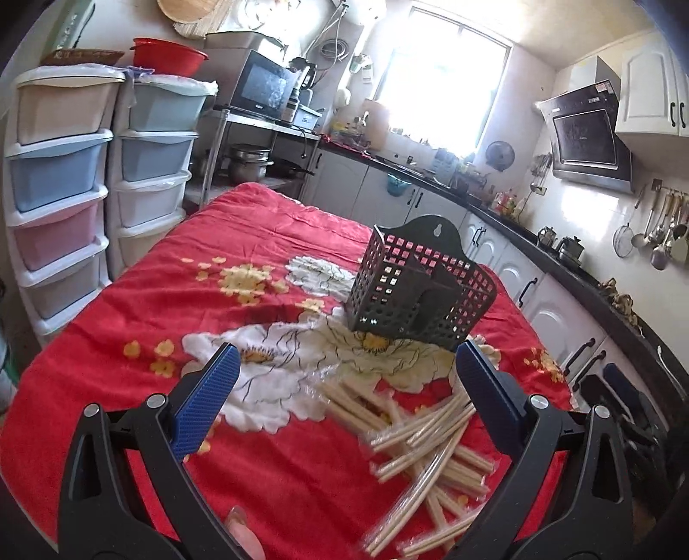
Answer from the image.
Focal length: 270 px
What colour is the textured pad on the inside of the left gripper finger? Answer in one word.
Blue
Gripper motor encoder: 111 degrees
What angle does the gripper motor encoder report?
111 degrees
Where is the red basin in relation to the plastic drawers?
The red basin is on top of the plastic drawers.
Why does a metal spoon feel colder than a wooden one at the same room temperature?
Metal conducts heat away from your hand faster than wood does.
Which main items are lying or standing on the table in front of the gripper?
a perforated basket and wrapped chopsticks
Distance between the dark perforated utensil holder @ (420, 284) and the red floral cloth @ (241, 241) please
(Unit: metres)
0.285
